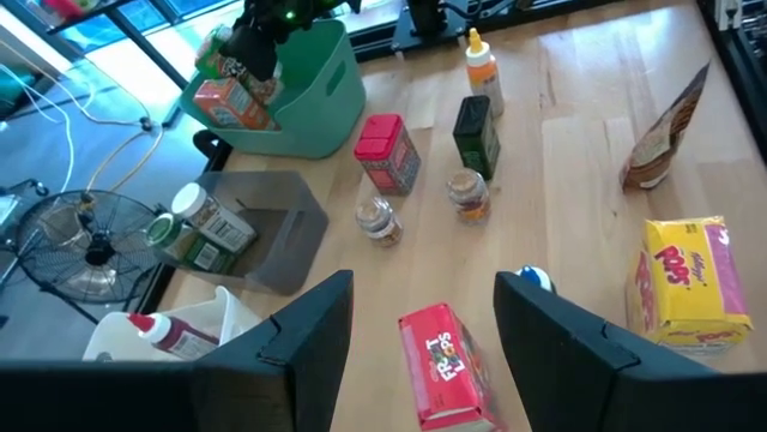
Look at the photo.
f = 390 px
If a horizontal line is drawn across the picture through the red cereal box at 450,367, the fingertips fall above it.
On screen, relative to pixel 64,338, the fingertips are higher.
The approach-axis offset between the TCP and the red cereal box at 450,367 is 10.0 centimetres.
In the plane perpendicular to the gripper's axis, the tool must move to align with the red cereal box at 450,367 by 2.9 centimetres right and 11.4 centimetres down.
